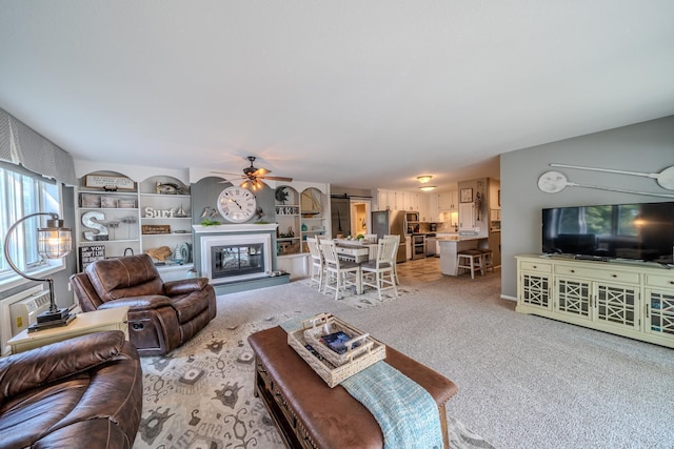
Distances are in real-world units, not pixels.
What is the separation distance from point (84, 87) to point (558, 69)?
3407 mm

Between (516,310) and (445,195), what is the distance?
18.2 feet

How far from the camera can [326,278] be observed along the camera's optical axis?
4.48 meters

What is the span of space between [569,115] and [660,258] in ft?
5.82

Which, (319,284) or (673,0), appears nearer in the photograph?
(673,0)

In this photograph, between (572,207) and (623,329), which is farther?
(572,207)

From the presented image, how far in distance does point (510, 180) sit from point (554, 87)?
6.90 feet

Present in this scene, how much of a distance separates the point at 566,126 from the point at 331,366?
357cm

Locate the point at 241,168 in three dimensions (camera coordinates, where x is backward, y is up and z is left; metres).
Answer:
(-4.52, 1.04, 1.78)

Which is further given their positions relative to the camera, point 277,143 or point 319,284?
point 319,284

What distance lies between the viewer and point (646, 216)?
257cm

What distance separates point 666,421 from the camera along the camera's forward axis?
5.03 feet

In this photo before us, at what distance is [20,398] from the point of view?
48.3 inches

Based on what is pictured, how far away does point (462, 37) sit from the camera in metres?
1.35

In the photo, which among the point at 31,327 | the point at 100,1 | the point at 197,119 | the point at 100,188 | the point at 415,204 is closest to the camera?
the point at 100,1

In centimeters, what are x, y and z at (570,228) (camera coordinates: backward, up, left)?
(-307, -5, -296)

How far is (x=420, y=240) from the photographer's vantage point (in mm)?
8156

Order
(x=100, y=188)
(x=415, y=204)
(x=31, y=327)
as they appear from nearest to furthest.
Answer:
(x=31, y=327) < (x=100, y=188) < (x=415, y=204)

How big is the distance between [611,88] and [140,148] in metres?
5.09

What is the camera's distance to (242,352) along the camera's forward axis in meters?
2.41

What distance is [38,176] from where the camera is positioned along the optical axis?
10.1ft

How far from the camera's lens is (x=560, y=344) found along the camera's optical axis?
2.47 meters

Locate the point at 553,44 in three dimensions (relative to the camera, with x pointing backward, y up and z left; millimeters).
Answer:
(-1434, 1069, -1285)
